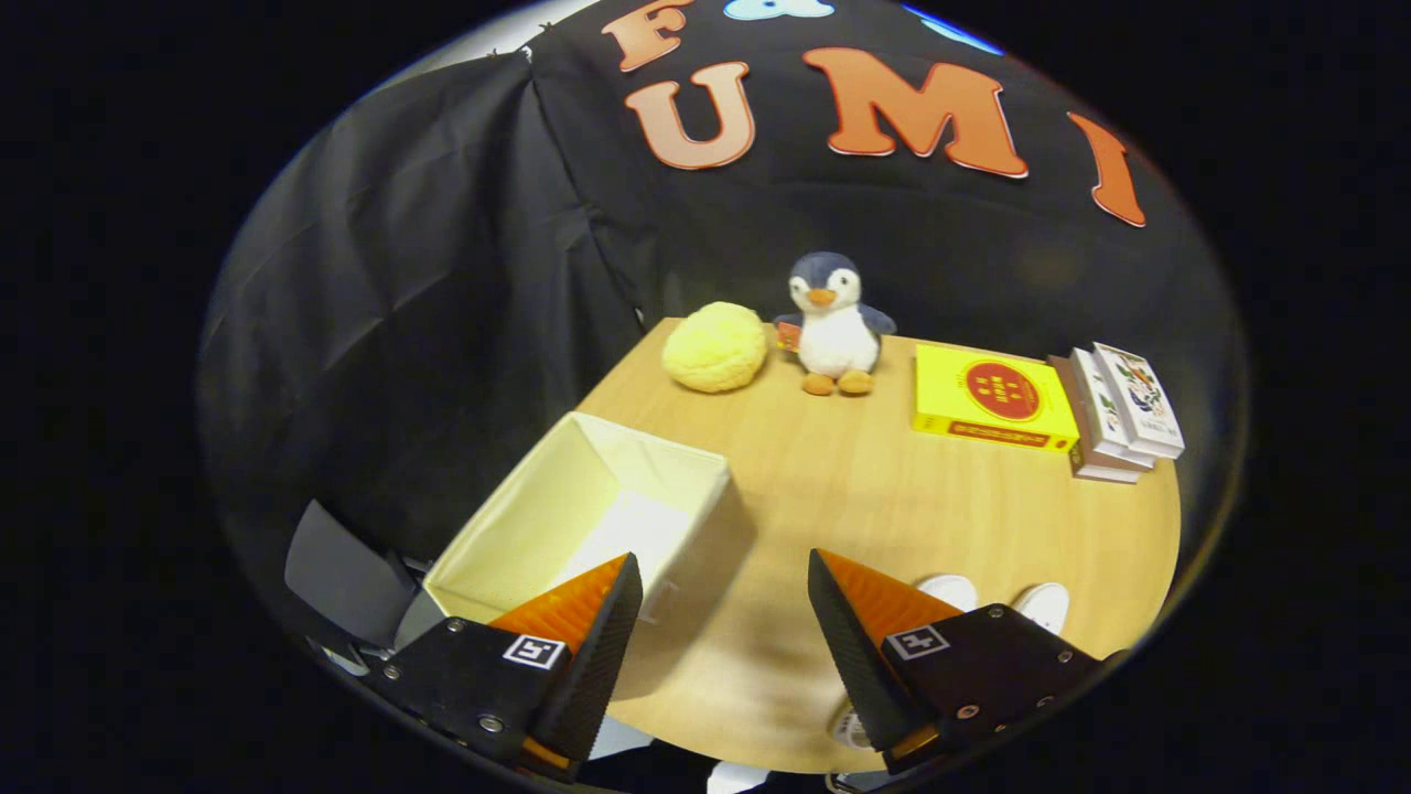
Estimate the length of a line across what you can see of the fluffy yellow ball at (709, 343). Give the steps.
Physical span ≈ 14.3 cm
Edges: (677, 327), (759, 368)
Apparent span = √((759 - 677)² + (368 - 327)²) = 92 px
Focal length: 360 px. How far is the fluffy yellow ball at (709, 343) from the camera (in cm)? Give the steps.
Distance = focal length · physical span / apparent span = 360 · 14.3 / 92 = 56.0 cm
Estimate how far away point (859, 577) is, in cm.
10.9
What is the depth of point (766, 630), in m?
0.29
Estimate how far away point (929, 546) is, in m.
0.32
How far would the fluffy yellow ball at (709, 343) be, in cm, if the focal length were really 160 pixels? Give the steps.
Distance = focal length · physical span / apparent span = 160 · 14.3 / 92 = 24.9 cm
